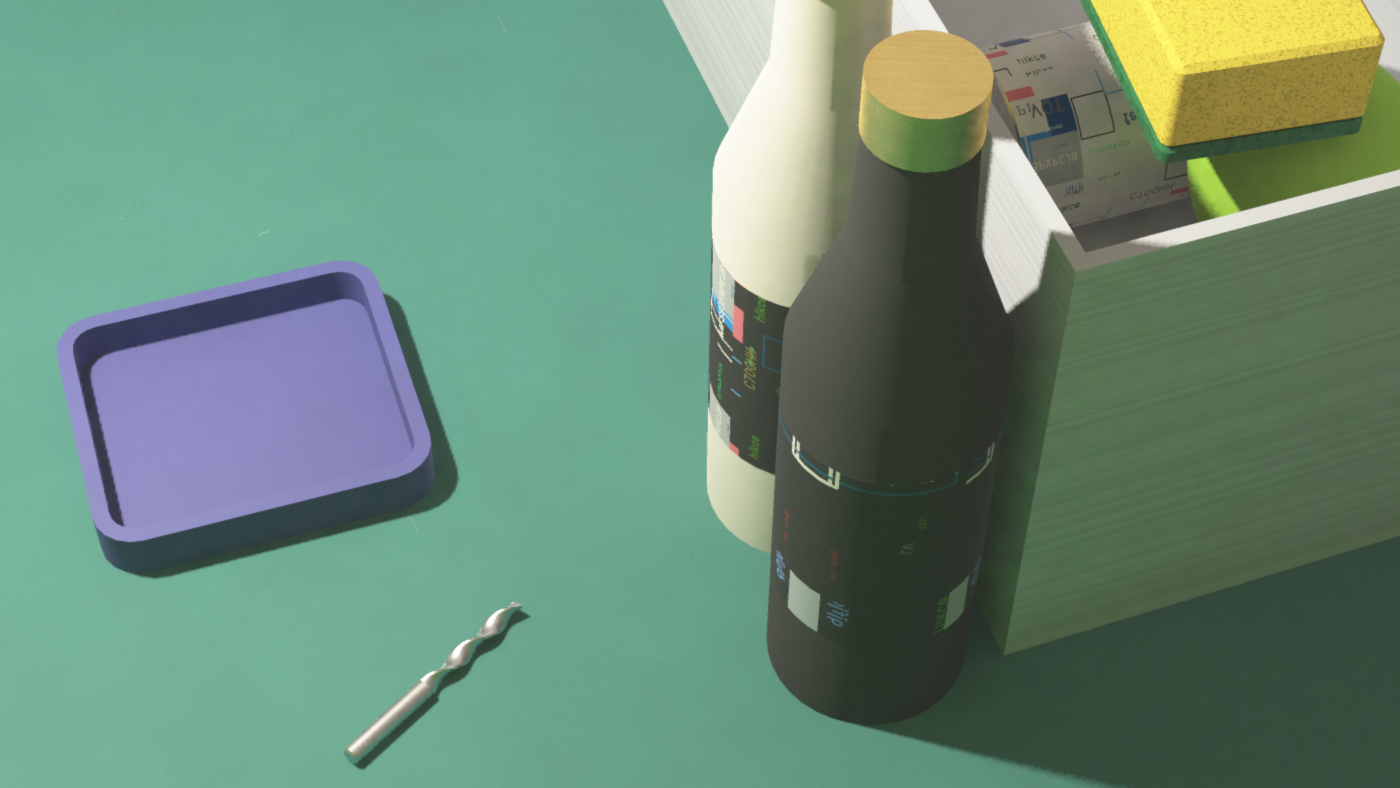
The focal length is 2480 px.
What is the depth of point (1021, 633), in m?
0.74
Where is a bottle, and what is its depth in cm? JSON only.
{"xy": [892, 404], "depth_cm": 61.9}
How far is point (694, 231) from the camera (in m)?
0.85
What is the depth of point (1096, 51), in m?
0.81
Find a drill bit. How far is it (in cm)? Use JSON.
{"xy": [425, 688], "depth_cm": 72.8}
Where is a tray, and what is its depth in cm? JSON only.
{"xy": [243, 416], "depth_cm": 79.6}
